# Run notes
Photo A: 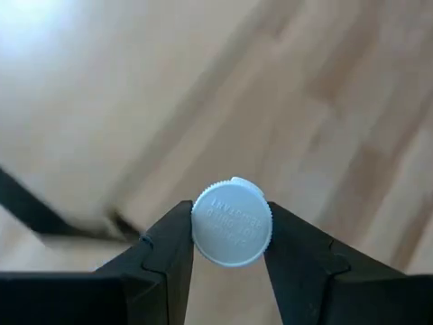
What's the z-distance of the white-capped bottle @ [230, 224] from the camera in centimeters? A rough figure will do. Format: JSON {"value_cm": 9}
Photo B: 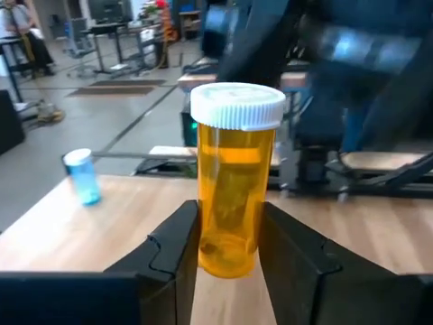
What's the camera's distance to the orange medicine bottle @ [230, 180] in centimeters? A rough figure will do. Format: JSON {"value_cm": 9}
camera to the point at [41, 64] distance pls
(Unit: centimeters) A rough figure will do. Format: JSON {"value_cm": 460}
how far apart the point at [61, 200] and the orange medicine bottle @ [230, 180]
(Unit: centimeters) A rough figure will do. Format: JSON {"value_cm": 33}
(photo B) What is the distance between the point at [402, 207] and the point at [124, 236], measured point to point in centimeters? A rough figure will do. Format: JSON {"value_cm": 49}
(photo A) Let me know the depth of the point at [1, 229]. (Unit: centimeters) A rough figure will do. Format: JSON {"value_cm": 28}
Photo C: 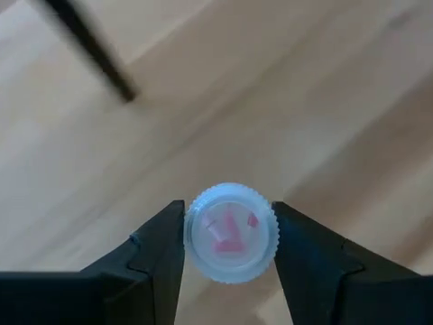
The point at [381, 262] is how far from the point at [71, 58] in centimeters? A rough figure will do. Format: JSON {"value_cm": 21}
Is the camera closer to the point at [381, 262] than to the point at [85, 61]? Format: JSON {"value": true}
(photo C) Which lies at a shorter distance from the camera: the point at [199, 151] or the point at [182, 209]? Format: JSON {"value": "point at [182, 209]"}
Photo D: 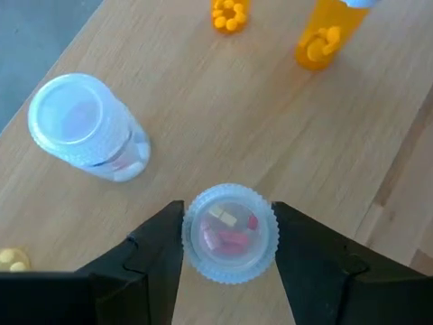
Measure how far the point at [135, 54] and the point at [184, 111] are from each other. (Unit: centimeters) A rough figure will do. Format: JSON {"value_cm": 5}
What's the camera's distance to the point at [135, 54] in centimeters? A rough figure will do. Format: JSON {"value_cm": 17}
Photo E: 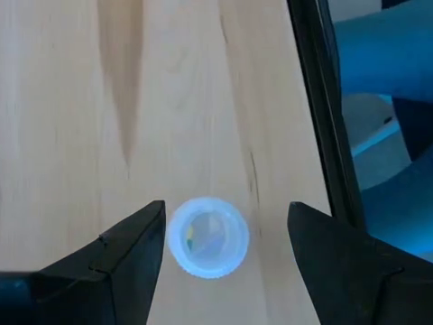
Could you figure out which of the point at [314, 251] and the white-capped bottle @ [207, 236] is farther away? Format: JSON {"value": "white-capped bottle @ [207, 236]"}
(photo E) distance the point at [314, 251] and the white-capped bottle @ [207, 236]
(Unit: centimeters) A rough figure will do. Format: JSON {"value_cm": 4}
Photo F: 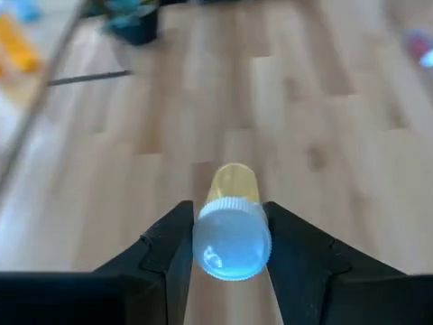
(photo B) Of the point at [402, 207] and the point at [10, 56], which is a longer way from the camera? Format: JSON {"value": "point at [10, 56]"}
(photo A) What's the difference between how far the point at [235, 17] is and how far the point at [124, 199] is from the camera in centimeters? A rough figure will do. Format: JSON {"value_cm": 8}
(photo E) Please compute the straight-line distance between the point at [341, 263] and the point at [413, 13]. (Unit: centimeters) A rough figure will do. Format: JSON {"value_cm": 60}
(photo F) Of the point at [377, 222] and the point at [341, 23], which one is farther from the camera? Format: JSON {"value": "point at [341, 23]"}
